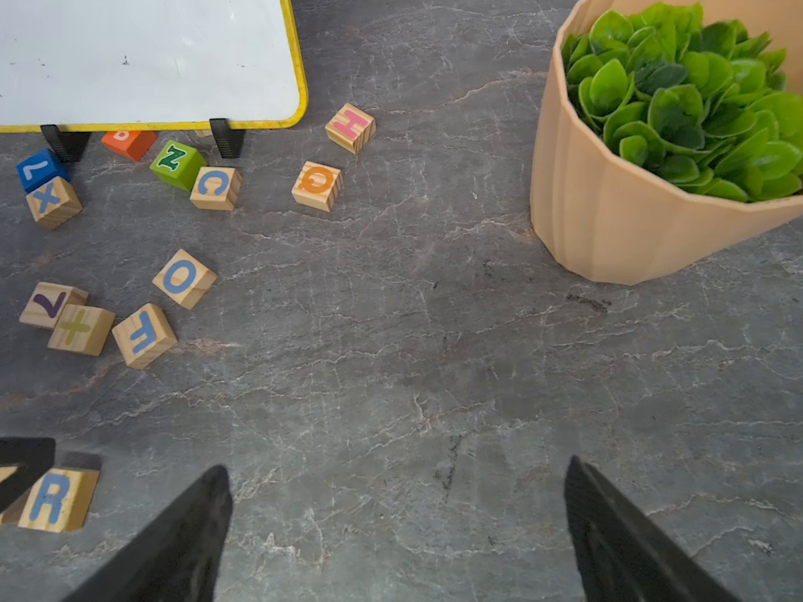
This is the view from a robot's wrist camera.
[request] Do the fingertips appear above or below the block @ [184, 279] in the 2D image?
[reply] below
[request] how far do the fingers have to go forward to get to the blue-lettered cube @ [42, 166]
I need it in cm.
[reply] approx. 26.5 centimetres
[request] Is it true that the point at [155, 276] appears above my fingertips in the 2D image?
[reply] yes
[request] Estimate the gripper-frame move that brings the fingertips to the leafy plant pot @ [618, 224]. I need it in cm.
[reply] 10.6 centimetres to the right, 2.3 centimetres up and 11.5 centimetres forward
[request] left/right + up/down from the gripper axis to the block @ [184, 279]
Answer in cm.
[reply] 15.3 centimetres to the left and 4.2 centimetres down
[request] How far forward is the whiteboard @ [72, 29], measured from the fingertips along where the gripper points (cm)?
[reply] approx. 25.9 centimetres
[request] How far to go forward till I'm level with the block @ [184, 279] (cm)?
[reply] approx. 18.1 centimetres
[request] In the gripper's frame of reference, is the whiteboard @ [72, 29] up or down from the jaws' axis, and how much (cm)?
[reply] 10.8 centimetres up
